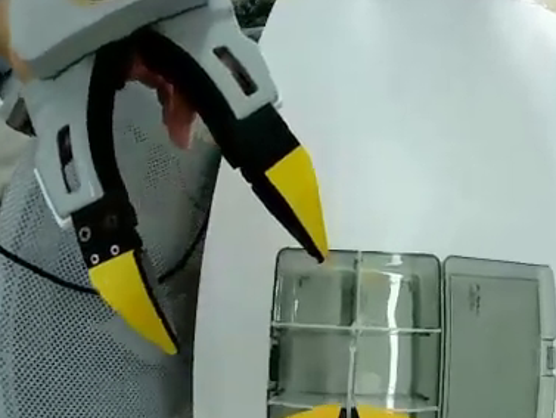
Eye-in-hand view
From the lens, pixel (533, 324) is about 181 mm away.
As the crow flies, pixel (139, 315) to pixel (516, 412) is 275 mm.
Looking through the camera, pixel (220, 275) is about 269 mm away.
